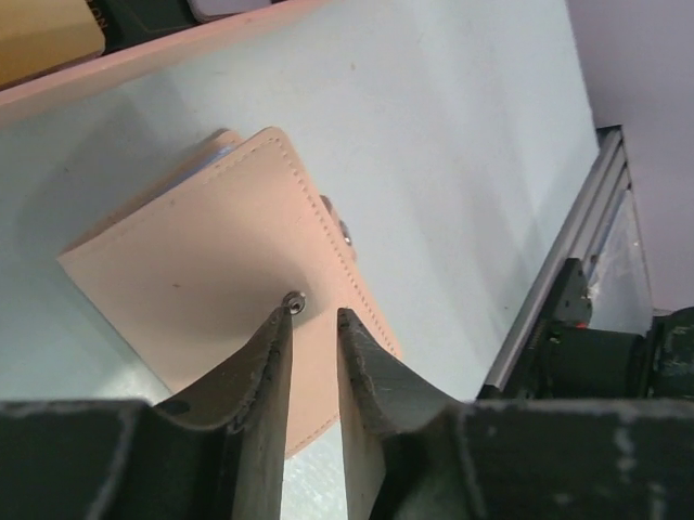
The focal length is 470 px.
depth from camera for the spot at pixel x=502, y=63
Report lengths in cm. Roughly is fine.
roughly 34 cm
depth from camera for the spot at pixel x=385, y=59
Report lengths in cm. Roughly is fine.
roughly 24 cm
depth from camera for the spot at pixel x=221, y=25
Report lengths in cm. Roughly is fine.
roughly 12 cm
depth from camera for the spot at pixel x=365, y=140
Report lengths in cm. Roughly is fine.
roughly 23 cm
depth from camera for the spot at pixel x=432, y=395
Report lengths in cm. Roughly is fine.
roughly 8 cm
